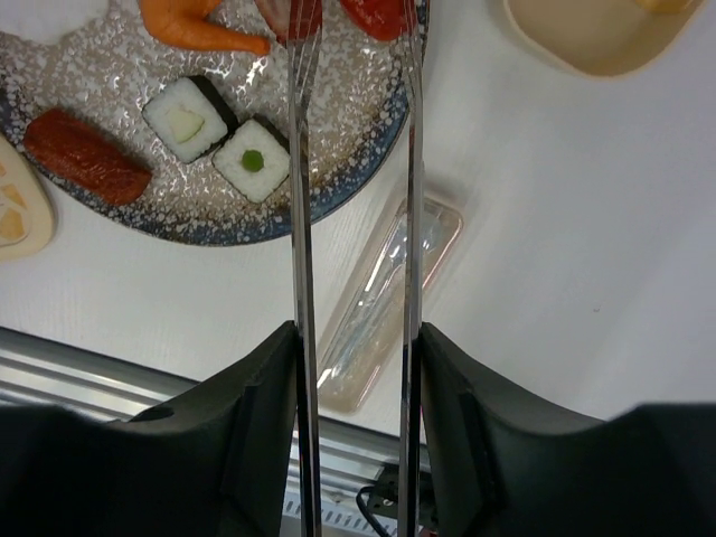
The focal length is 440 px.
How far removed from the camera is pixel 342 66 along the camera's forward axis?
0.262 m

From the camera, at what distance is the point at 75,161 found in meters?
0.271

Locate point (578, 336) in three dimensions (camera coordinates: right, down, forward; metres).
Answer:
(0.179, 0.052, 0.360)

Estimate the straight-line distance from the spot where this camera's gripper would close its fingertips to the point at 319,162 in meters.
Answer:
0.169

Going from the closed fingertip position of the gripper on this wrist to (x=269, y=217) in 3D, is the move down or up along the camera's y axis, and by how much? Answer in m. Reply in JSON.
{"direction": "up", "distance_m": 0.058}

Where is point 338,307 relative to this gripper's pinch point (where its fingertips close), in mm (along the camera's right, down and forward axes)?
(-17, 7, 200)

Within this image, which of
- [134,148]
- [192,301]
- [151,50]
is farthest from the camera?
[192,301]

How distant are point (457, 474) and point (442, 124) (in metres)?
0.241

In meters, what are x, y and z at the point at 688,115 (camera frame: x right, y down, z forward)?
(0.209, -0.101, 0.278)

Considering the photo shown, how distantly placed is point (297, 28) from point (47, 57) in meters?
0.156

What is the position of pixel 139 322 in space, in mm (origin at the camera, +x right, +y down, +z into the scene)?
(-185, 41, 362)

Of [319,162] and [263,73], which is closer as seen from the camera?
[263,73]

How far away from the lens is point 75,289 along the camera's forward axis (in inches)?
13.69

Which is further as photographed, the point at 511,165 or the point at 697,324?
the point at 697,324

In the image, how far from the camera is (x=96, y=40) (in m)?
0.258

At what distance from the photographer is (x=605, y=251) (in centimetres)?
32.3

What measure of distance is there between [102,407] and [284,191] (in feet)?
0.942

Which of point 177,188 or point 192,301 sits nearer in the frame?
point 177,188

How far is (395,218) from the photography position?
0.298 meters

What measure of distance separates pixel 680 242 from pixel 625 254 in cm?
3.9

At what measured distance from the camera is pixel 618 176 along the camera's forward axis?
0.297 metres

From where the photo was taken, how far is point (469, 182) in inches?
11.86

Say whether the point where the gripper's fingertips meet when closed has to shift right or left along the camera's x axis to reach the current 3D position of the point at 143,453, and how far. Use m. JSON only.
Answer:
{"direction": "left", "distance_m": 0.022}

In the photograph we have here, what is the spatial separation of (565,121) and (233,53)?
0.212 metres

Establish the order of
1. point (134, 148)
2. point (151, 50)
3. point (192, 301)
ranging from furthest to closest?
point (192, 301)
point (134, 148)
point (151, 50)

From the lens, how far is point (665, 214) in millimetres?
309

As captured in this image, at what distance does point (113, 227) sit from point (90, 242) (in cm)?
2.5
